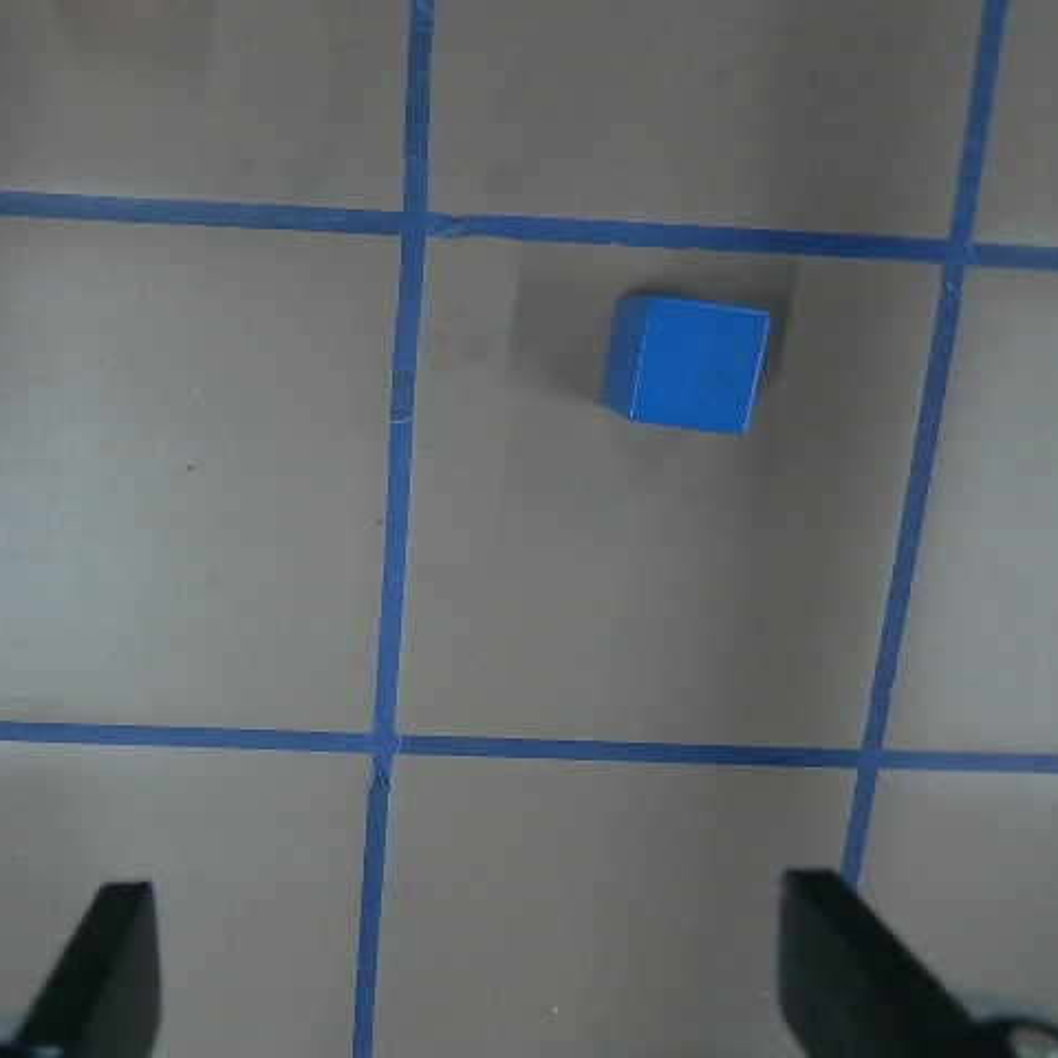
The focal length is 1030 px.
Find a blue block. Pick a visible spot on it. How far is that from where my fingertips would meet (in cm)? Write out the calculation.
Where the fingertips would meet: at (461, 898), depth ≈ 16.0 cm
Blue block: at (686, 358), depth ≈ 40.5 cm
Ahead = object depth - fingertip depth = 40.5 - 16.0 = 24.5 cm
Right of the fingertips ≈ 10.7 cm
Down from the fingertips ≈ -12.5 cm
Distance = √(ahead² + right² + down²) = √(24.5² + 10.7² + (-12.5)²) = 29.5 cm
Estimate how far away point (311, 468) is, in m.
0.462
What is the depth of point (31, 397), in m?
0.451
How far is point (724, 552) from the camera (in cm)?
47.6
